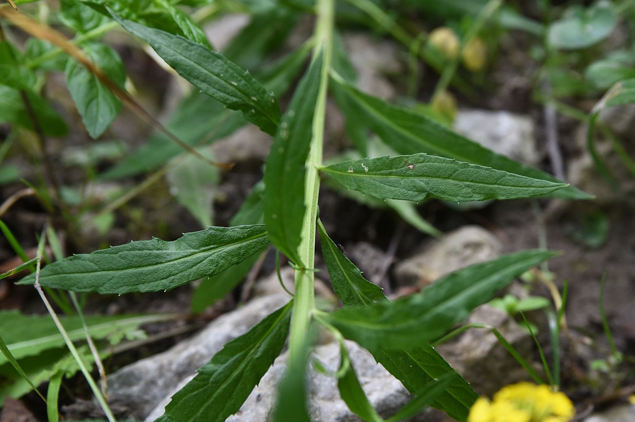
Before I go further, how long is the leaf midrib seen at (443, 178)? Roughly 7.4 centimeters.
Is it the leaf midrib seen at (443, 178) or the limestone rock seen at (183, 359) that's closer to the camera? The leaf midrib.
